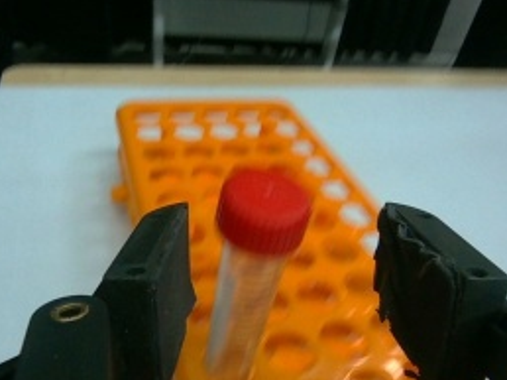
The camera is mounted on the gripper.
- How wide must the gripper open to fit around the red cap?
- 1.9 centimetres
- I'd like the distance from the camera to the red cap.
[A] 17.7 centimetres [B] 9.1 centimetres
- B
